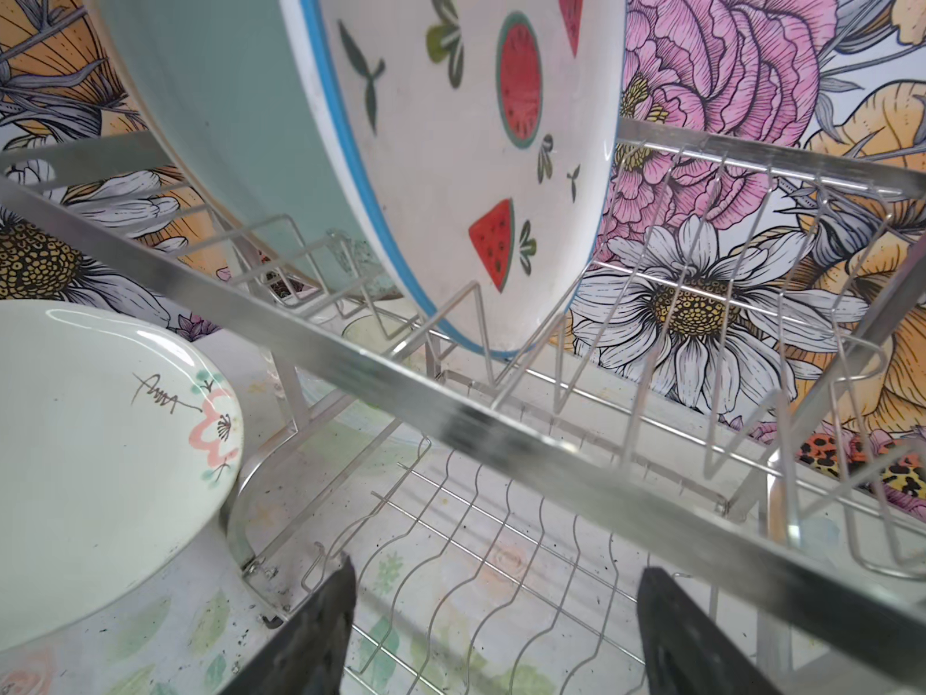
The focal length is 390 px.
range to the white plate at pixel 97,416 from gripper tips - 29.9 cm
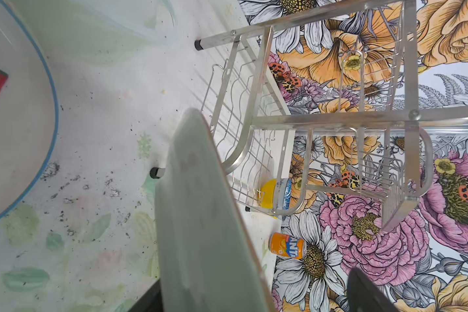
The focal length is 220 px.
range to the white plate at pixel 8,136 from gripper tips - 23.2 cm
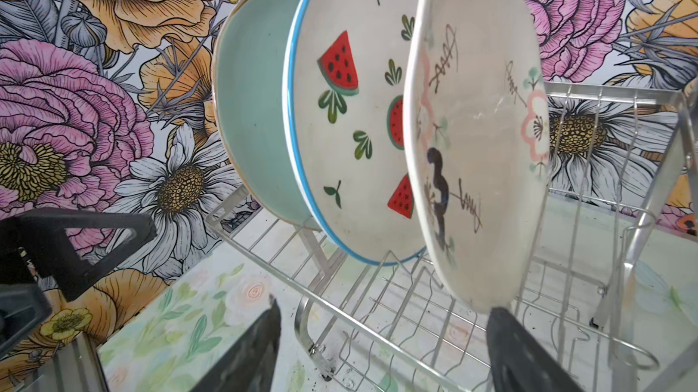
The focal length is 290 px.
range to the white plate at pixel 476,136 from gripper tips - 13.0 cm
